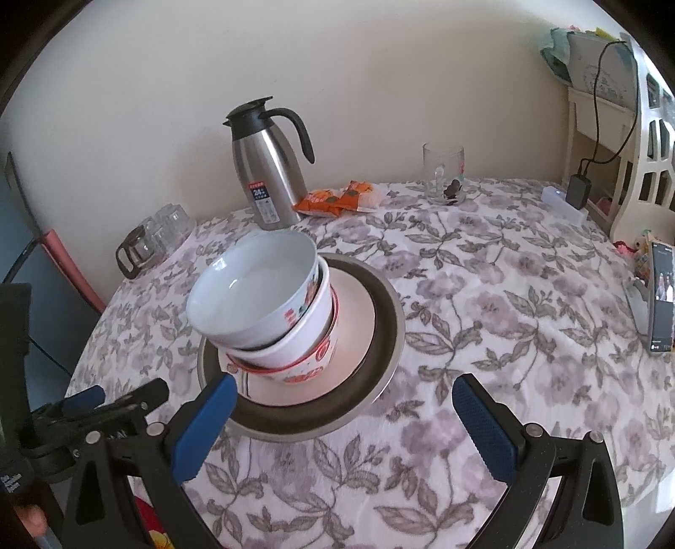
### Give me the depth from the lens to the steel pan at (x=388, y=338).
23.8 cm

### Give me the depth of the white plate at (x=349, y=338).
24.8 cm

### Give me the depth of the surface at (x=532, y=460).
4.8 cm

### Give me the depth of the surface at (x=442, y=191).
44.1 cm

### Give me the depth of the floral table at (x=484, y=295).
30.7 cm

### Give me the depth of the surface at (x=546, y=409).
19.3 cm

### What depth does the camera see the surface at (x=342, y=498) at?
19.2 cm

